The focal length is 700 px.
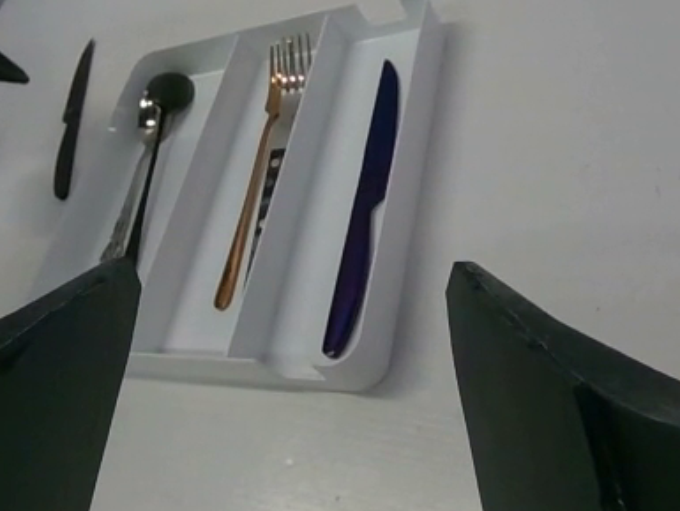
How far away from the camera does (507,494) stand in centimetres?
10.8

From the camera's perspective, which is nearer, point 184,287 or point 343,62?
point 184,287

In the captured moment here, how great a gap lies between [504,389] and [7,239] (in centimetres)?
56.6

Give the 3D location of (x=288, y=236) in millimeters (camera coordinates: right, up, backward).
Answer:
(-32, 12, -426)

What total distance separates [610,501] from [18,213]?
61.3 centimetres

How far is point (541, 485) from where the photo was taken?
0.302 feet

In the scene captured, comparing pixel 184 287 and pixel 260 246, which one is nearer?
pixel 260 246

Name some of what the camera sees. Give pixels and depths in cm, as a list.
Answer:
- tray [415,151]: 41.5 cm

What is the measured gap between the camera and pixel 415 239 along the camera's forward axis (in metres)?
0.397

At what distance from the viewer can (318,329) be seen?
0.394 meters

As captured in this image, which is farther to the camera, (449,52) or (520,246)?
(449,52)

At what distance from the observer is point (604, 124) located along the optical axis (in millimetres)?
378

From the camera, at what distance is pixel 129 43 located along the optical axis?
662 mm

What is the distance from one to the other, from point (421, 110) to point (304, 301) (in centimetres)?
13.7

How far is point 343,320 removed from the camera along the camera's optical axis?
15.08 inches

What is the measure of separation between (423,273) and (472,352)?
0.838 ft

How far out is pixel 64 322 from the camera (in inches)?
4.32

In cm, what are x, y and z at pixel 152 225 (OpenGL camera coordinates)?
(-13.7, 2.2, -50.2)
